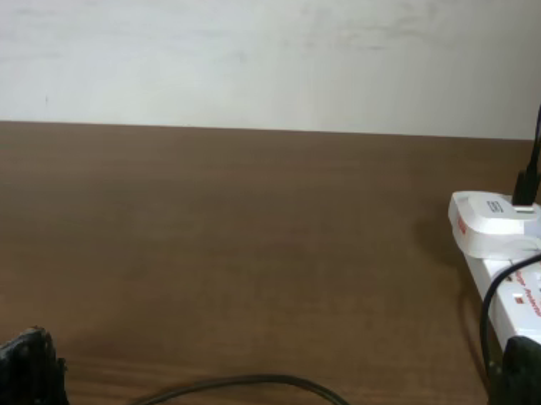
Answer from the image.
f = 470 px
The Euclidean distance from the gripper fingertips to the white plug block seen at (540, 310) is 28 centimeters.
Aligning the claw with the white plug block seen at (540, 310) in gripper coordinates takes 17 centimeters right and 13 centimeters down.
